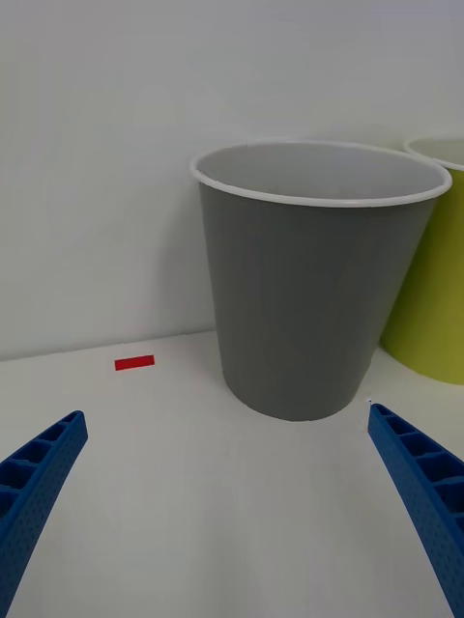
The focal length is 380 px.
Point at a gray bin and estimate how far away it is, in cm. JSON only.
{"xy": [307, 299], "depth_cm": 28.7}
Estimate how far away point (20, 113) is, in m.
0.33
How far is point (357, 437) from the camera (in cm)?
36.2
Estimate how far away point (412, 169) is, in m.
0.34
